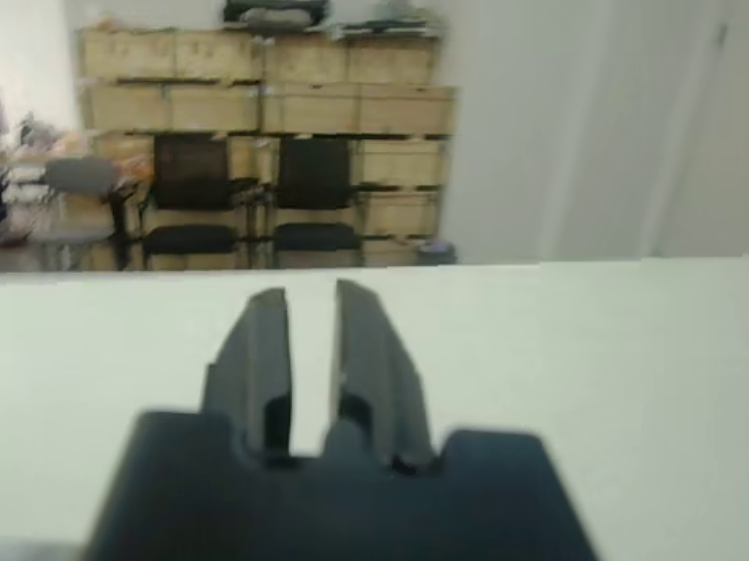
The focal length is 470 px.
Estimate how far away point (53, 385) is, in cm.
38.6
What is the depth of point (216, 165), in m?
2.311
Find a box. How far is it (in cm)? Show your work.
Position in the image: (394, 110)
Opposite edges: (361, 109), (453, 109)
Size in the image = 453 - 361 = 92 px
Physical size ≈ 48.0 cm
Depth = focal length · physical size / size in the image = 470 · 48.0 / 92 = 245.2 cm
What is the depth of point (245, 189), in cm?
240.0
